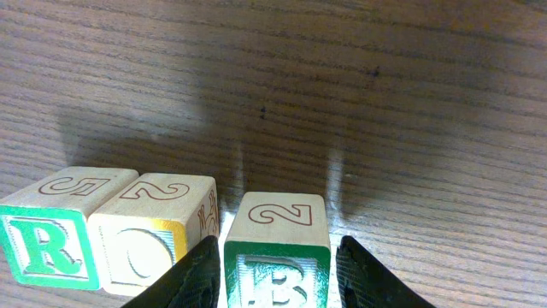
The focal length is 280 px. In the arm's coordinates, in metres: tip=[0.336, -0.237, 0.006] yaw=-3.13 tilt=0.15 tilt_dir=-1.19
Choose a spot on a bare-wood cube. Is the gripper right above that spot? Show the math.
Bare-wood cube: pixel (158, 217)
Going straight down, the gripper lands at: (273, 252)
Gap right in the image: about -0.033 m
Gap up in the image: about 0.019 m
Image right, in the arm's axes = (cos(yaw), sin(yaw)) = (cos(-3.13), sin(-3.13)) = (-1.000, -0.012)
Image up, in the arm's axes = (-sin(yaw), cos(yaw)) = (0.012, -1.000)
Move = gap right * image right + gap up * image up = -0.033 * (-1.000, -0.012) + 0.019 * (0.012, -1.000) = (0.033, -0.019) m
New position = tip + move = (0.336, -0.237) + (0.033, -0.019) = (0.369, -0.256) m
Distance to move = sqrt(0.033^2 + (-0.019)^2) = 0.038 m
Lined up (within 0.02 m)? 0.038 >= 0.02, so no
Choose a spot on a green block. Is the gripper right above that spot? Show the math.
Green block: pixel (44, 239)
Going straight down, the gripper lands at: (273, 252)
Gap right in the image: about -0.070 m
Gap up in the image: about 0.010 m
Image right, in the arm's axes = (cos(yaw), sin(yaw)) = (cos(-3.13), sin(-3.13)) = (-1.000, -0.012)
Image up, in the arm's axes = (-sin(yaw), cos(yaw)) = (0.012, -1.000)
Move = gap right * image right + gap up * image up = -0.070 * (-1.000, -0.012) + 0.010 * (0.012, -1.000) = (0.070, -0.009) m
New position = tip + move = (0.336, -0.237) + (0.070, -0.009) = (0.406, -0.246) m
Distance to move = sqrt(0.070^2 + (-0.009)^2) = 0.071 m
Lined up (within 0.02 m)? 0.071 >= 0.02, so no
